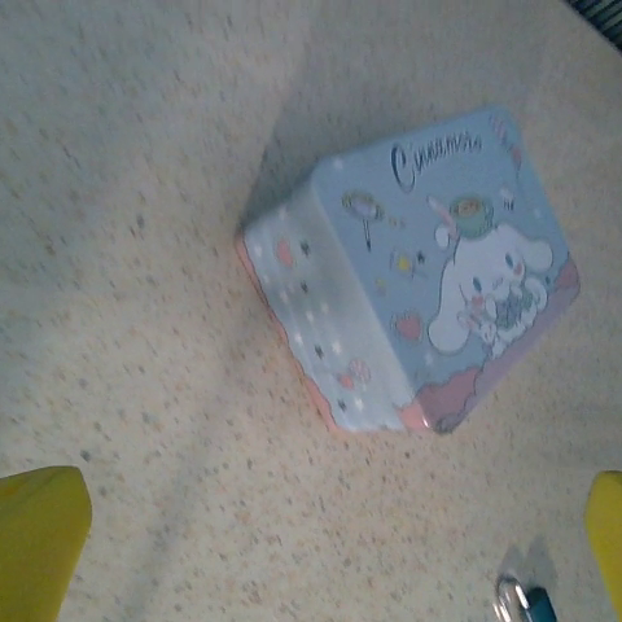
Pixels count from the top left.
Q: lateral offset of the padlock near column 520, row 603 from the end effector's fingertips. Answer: 12.1 cm to the right.
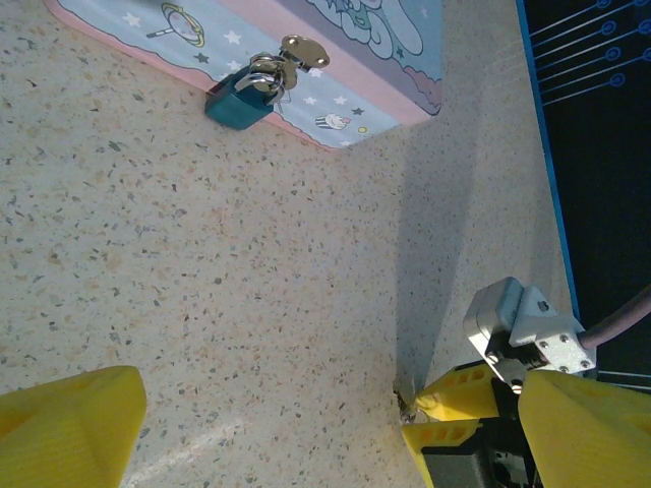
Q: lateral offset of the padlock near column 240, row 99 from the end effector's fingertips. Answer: 4.3 cm to the left.
